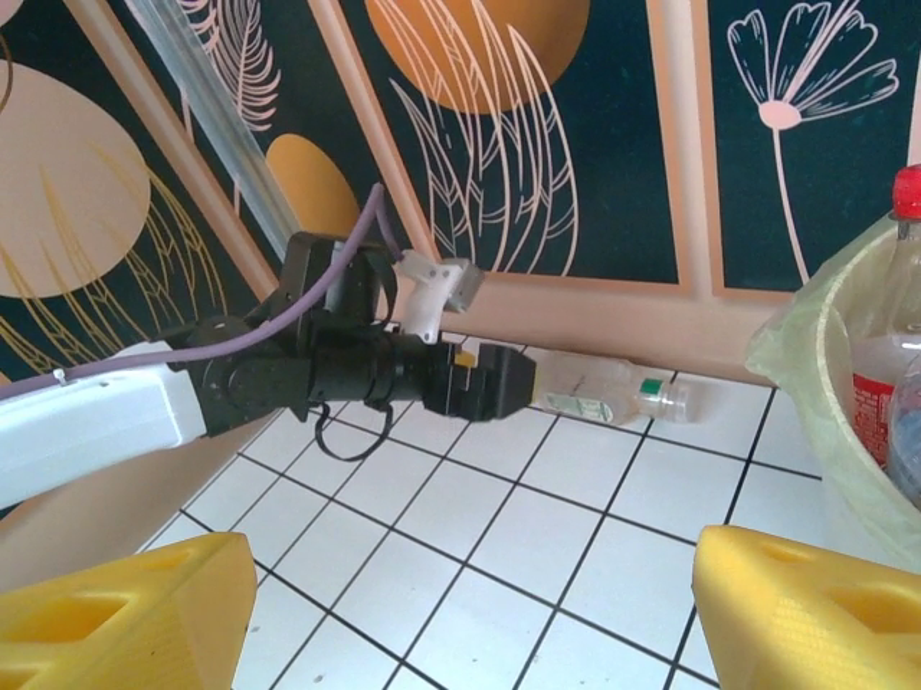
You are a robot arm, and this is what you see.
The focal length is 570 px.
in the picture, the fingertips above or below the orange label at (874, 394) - below
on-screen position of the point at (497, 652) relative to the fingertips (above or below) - below
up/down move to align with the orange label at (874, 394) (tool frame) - 4.1cm down
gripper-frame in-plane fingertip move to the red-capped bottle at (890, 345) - 16.3cm to the right and 2.3cm down
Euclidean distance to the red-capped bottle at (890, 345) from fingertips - 20.9cm
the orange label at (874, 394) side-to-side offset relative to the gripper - 15.9cm to the right
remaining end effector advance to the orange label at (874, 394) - 12.1cm
